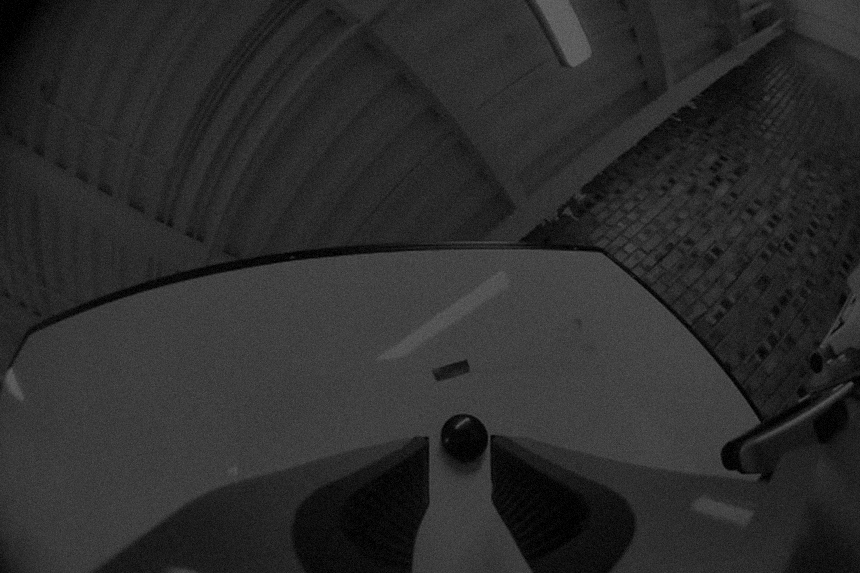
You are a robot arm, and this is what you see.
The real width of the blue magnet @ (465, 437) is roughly 2.8 centimeters.
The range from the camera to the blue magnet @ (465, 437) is 12.7 centimeters.
